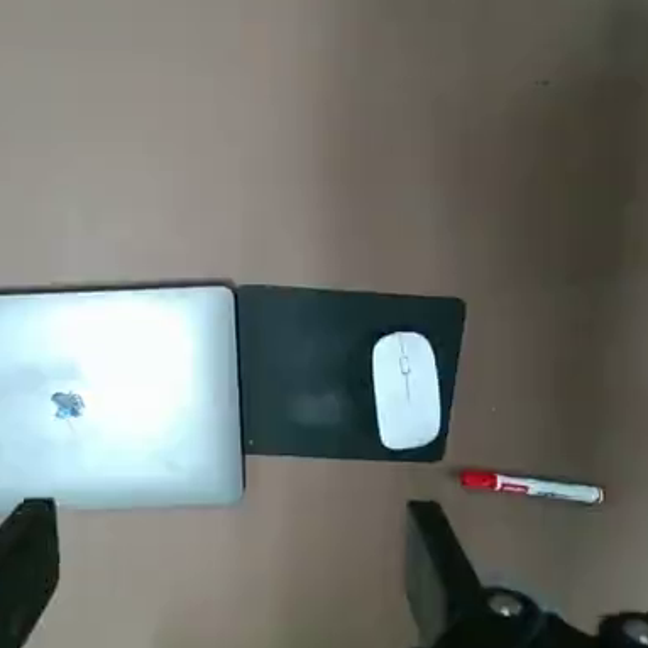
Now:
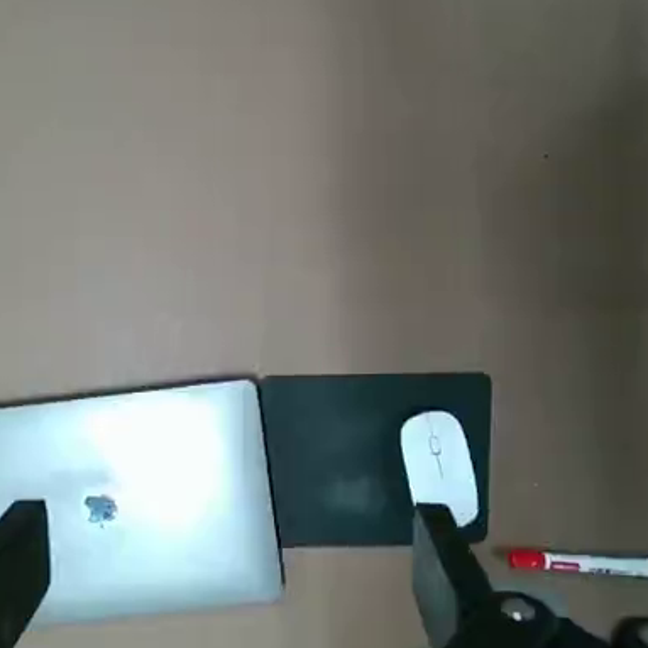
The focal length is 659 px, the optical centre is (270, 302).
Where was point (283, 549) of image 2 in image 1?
[246, 455]
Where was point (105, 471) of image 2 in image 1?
[74, 368]
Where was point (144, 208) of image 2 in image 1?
[130, 100]
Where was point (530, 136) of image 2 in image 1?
[533, 61]
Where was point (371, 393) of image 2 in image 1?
[347, 309]
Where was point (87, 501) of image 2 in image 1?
[54, 397]
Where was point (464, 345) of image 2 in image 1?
[443, 270]
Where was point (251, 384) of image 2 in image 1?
[228, 292]
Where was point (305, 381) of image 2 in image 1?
[282, 293]
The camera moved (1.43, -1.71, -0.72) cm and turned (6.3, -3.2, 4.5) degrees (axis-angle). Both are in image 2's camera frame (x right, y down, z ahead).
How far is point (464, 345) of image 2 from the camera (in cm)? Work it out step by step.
In image 1: (443, 270)
Lens distortion: small
With the camera's turn undone = (443, 270) rotated by (-6.3, 3.2, -4.5) degrees = (483, 327)
Shift in x = 483 - 464 = 19 px
Pixels from centre = 483 - 270 = 213 px
Depth = (focal length * move right - pixels from centre * move ahead) / shift = (659 * 1.43 - 213 * (-0.72)) / 19 = (942.37 - (-153.36)) / 19 = 1095.73 / 19 = 57.7 cm
